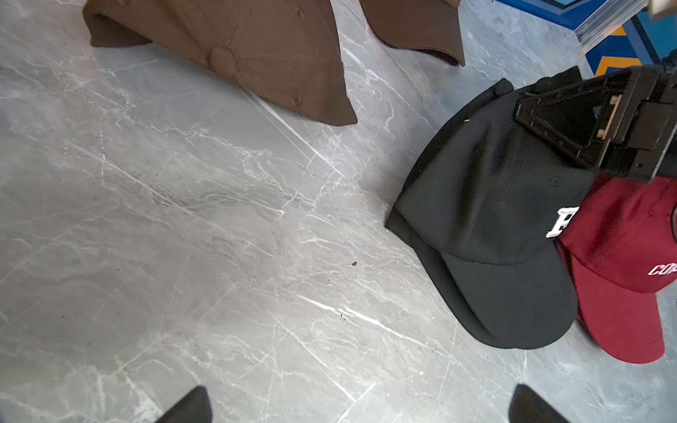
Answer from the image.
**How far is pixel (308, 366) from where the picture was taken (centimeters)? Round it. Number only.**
23

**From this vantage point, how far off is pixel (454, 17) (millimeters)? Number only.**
416

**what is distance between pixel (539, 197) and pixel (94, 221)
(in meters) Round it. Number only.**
0.32

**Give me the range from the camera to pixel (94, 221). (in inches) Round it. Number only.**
8

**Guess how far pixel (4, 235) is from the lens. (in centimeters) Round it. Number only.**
20

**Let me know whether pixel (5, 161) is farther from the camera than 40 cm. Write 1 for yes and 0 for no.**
0

